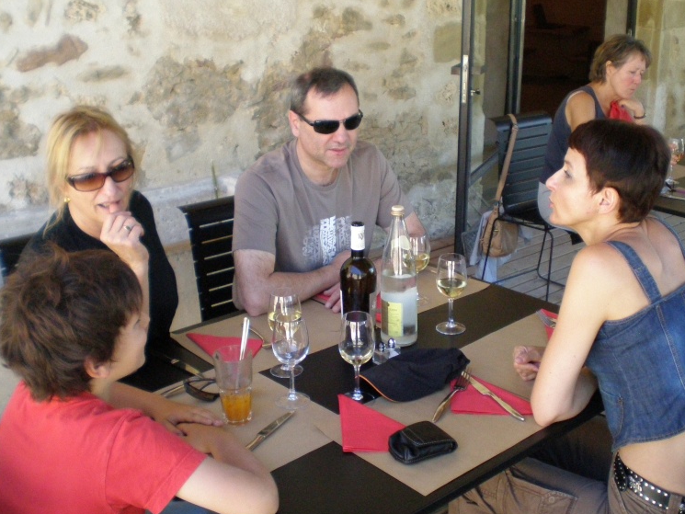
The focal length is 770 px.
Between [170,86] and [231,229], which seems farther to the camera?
[170,86]

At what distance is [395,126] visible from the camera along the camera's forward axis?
479 centimetres

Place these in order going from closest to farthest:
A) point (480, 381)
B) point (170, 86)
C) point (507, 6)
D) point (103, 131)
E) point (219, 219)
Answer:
point (480, 381) → point (103, 131) → point (219, 219) → point (170, 86) → point (507, 6)

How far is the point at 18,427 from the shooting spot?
1431 millimetres

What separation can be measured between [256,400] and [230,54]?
2534mm

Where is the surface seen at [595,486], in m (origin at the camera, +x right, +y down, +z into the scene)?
(0.57, 0.52, 1.75)

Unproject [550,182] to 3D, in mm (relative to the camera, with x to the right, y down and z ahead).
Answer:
(516, -185, 1926)

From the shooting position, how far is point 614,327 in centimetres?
165

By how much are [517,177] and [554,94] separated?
18.6 ft

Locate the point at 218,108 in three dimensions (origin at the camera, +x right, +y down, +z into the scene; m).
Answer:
(-0.63, -0.75, 3.92)

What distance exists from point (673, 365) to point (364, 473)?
71 centimetres

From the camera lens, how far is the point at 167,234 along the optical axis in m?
3.87

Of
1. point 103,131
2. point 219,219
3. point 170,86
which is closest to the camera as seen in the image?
point 103,131

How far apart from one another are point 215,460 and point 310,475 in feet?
0.64

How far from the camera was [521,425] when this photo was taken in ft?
5.41

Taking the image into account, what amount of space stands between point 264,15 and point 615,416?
2.94 meters

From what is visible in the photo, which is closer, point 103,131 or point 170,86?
point 103,131

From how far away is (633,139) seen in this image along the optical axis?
1768 millimetres

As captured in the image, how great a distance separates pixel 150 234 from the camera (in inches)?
98.3

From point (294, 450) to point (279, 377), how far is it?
329 millimetres

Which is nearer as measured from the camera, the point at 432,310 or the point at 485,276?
the point at 432,310

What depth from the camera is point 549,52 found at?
10.0 m

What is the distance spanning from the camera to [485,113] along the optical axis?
22.9 ft
